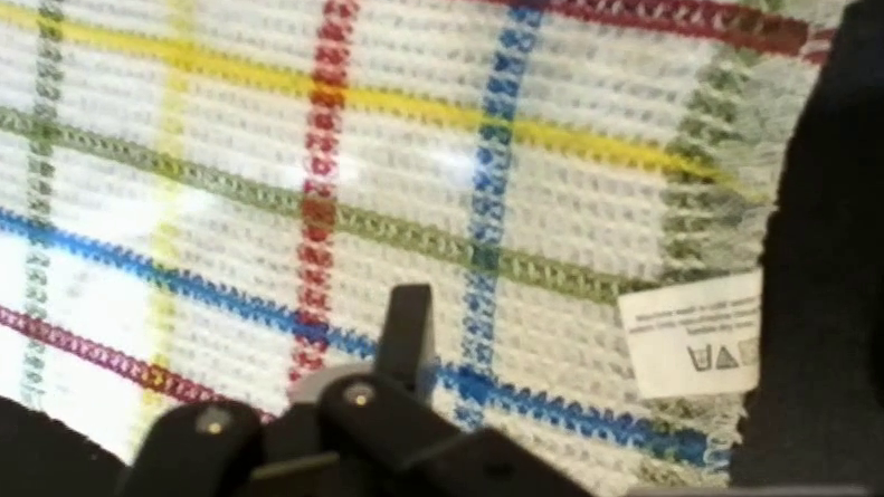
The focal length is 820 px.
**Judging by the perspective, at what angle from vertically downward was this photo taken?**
28°

